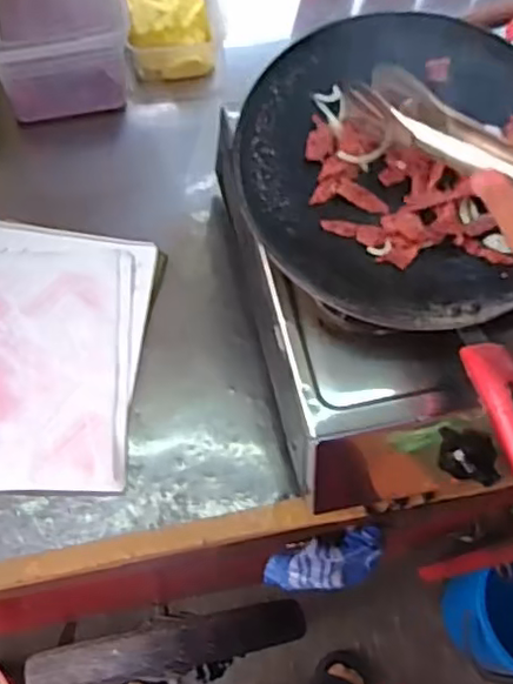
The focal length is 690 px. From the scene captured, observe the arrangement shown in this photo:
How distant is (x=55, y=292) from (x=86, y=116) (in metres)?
0.232

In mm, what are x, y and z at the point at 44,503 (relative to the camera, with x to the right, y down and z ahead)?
(-200, 152, 624)

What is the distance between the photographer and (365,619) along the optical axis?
5.031 ft

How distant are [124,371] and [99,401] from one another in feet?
0.127

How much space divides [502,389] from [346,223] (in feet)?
0.624

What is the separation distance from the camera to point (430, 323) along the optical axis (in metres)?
0.573

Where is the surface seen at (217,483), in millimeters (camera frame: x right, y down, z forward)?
(-38, 136, 647)

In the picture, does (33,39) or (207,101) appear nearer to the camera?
(33,39)

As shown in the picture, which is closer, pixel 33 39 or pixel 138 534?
pixel 138 534

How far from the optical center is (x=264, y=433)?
0.672 metres

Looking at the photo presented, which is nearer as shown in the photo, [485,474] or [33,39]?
[485,474]

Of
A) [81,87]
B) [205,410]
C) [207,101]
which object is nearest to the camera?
[205,410]

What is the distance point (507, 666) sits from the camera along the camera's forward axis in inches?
48.97

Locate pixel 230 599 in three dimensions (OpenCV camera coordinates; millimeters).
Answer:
(-62, 609, 1562)

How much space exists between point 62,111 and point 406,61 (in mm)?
360

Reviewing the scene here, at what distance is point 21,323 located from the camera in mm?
688

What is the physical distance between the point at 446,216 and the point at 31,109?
0.453 m

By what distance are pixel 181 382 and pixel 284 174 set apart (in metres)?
0.218

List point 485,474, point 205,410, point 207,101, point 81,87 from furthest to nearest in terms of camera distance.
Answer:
1. point 207,101
2. point 81,87
3. point 205,410
4. point 485,474

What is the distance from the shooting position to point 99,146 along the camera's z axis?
83.3 cm

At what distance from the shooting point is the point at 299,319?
59.8 centimetres

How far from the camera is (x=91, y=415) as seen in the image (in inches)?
25.74

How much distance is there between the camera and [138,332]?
2.283 feet
